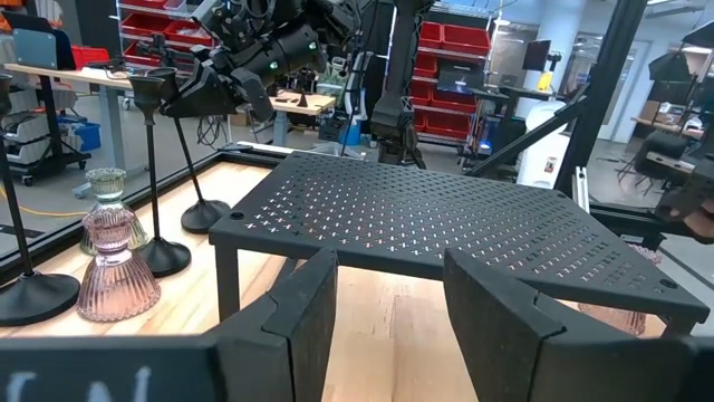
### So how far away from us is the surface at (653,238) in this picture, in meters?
0.739 meters from the camera.

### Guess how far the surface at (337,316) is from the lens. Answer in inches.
14.8 inches from the camera.

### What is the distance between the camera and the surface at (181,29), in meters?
Close to 4.466 meters.

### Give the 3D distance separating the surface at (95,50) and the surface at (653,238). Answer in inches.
Approximately 115.4 inches.

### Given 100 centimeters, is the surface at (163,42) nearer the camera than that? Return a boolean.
False

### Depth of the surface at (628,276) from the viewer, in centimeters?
24.7 centimeters, roughly.

